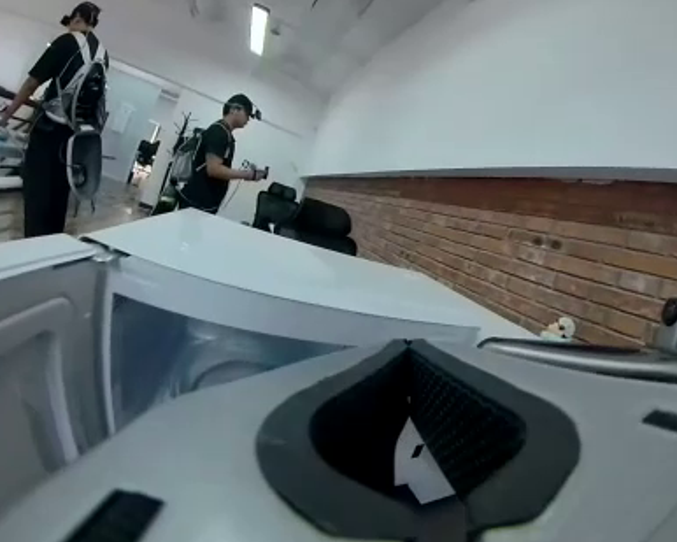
Which is at a greater distance from the camera, the spot at (609, 213) or the spot at (442, 265)?
Options: the spot at (442, 265) | the spot at (609, 213)
-> the spot at (442, 265)
How much distance separates the camera from the spot at (239, 134)?
Options: 389 centimetres | 653 centimetres
-> 389 centimetres
At what distance from the camera does the spot at (493, 148) appear?
Options: 43 centimetres | 157 centimetres | 82 centimetres
-> 82 centimetres
Please report the distance between the lens and the spot at (269, 62).
Options: 226 centimetres | 360 centimetres | 142 centimetres
-> 360 centimetres
Range to the spot at (239, 48)?
Options: 339 centimetres | 194 centimetres
-> 339 centimetres
Depth to the spot at (567, 393), please.
Options: 11 centimetres | 5 centimetres
-> 5 centimetres
Distance from the spot at (567, 393) to the spot at (609, 213)?
Options: 227 centimetres | 88 centimetres | 55 centimetres | 141 centimetres
-> 88 centimetres
